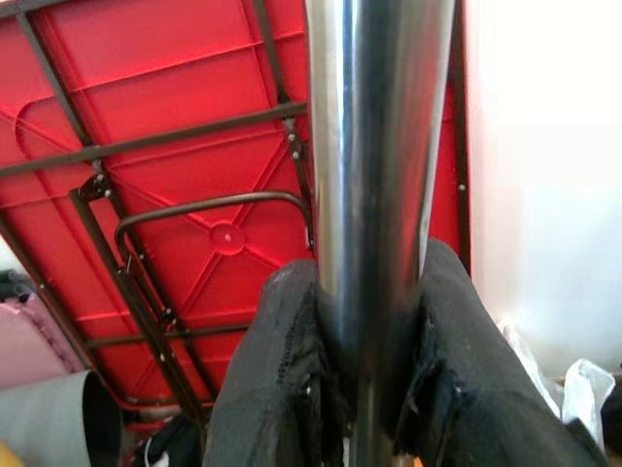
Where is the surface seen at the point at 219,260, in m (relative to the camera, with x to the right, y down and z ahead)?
(-0.183, 0.060, 0.778)

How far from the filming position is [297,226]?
2.364 feet

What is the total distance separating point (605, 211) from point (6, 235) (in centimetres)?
117.7

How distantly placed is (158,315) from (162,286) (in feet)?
0.20

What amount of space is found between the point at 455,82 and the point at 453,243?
0.29 meters

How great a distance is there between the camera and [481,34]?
60.2 centimetres

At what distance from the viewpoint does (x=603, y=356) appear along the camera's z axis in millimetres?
911

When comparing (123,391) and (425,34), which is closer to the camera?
(425,34)

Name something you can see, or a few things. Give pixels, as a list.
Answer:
- metal pole (379, 175)

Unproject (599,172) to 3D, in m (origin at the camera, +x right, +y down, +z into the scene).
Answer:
(0.516, -0.103, 0.710)

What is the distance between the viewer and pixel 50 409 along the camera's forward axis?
85.7 centimetres

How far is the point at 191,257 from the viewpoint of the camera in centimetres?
78.1

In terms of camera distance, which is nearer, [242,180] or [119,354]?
[242,180]

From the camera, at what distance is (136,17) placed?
0.57m

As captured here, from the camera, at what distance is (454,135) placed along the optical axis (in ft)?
2.07

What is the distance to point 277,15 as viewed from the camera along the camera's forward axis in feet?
1.82

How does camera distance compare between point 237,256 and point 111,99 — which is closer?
point 111,99
